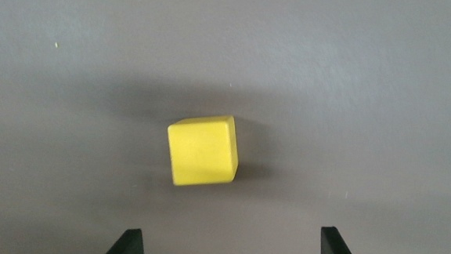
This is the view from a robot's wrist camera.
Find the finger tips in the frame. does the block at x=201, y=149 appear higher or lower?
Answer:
Higher.
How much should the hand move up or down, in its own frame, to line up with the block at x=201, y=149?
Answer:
0.029 m up.
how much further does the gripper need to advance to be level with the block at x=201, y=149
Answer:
Roughly 0.091 m.
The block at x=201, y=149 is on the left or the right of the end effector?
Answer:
Left.
